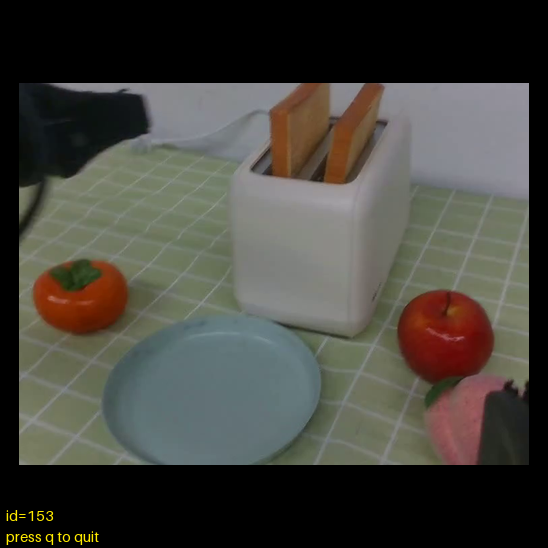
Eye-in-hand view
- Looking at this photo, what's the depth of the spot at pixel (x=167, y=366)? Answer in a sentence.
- Looking through the camera, the spot at pixel (x=167, y=366) is about 57.7cm away.
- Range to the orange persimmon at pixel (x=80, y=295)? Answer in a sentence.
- The orange persimmon at pixel (x=80, y=295) is at a depth of 59.8cm.
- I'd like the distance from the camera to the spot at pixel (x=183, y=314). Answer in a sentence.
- In this image, the depth of the spot at pixel (x=183, y=314) is roughly 64.6cm.
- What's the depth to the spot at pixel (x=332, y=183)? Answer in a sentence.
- In this image, the depth of the spot at pixel (x=332, y=183) is roughly 51.9cm.
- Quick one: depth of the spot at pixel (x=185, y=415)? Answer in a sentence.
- From the viewpoint of this photo, the spot at pixel (x=185, y=415) is 52.5cm away.
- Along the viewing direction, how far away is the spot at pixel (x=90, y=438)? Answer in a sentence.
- The estimated depth of the spot at pixel (x=90, y=438) from the camera is 51.7cm.
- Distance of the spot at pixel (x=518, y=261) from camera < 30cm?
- Nope.
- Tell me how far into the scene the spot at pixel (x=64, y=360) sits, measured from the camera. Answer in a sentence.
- Along the camera's viewing axis, the spot at pixel (x=64, y=360) is 59.9cm out.
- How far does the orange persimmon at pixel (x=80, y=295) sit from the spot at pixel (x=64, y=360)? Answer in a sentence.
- A straight line from the spot at pixel (x=64, y=360) to the orange persimmon at pixel (x=80, y=295) would be 6.7cm long.
